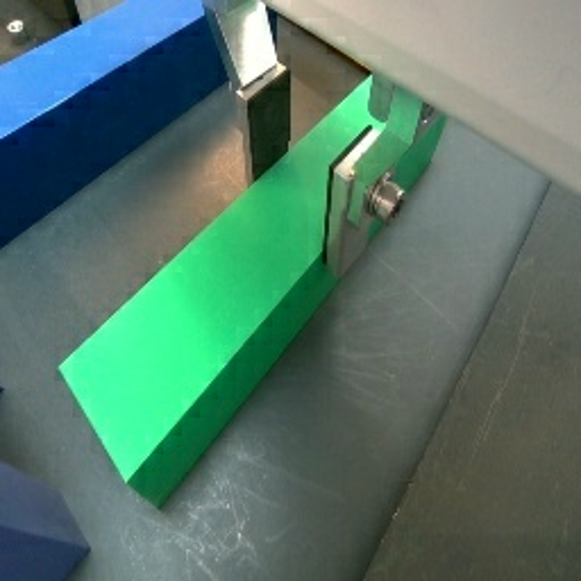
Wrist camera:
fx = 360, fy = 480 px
What is the true 3D distance from pixel (x=527, y=230) to pixel (x=459, y=78), in centimetres?

16.8 cm

Please identify which of pixel (x=14, y=114) and pixel (x=527, y=230) is nearest the camera.

pixel (x=14, y=114)

What's the distance to pixel (x=146, y=498) from the camera position, in centimetres?

12.6 cm

Between pixel (x=14, y=114) and pixel (x=255, y=200), what's the distance, in centimetres?

10.9 cm

Give the range difference of pixel (x=255, y=200) relative to pixel (x=48, y=514). Answer in centimetres.

5.0 cm

Judge whether pixel (x=434, y=407) lies more than 6.6 cm away from the camera. Yes or no?

yes

